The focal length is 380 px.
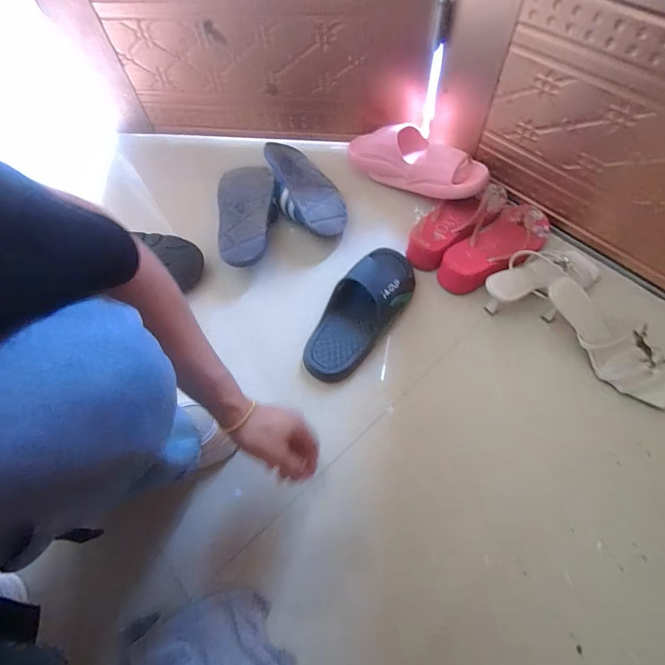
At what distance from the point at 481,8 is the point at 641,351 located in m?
0.75

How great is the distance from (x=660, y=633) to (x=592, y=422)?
0.779ft

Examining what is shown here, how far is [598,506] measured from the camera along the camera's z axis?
1.603 ft

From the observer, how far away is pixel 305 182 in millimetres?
720

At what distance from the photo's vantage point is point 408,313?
2.074ft

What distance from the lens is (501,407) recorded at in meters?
0.56

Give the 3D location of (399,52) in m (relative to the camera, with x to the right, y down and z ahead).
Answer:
(0.119, -0.497, 0.669)

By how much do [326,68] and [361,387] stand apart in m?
0.61

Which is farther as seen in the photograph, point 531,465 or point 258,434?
point 531,465

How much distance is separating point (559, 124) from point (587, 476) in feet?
1.70

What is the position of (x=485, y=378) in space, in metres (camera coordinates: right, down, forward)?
(0.239, 0.072, 0.588)

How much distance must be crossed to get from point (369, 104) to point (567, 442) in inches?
27.97

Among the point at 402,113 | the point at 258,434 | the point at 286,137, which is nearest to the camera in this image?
the point at 258,434

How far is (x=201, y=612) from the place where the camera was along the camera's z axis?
0.44 meters

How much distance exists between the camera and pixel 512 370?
58.5 cm

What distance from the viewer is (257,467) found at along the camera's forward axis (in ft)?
1.74

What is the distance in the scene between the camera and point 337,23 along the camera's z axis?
64.6 centimetres

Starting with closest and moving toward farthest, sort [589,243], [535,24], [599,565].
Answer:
[599,565] < [535,24] < [589,243]

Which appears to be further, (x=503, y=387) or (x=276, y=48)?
(x=276, y=48)

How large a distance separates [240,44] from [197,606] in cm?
90.3

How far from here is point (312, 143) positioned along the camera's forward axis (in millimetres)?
855

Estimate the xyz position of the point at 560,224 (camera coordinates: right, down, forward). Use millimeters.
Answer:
(416, -197, 688)
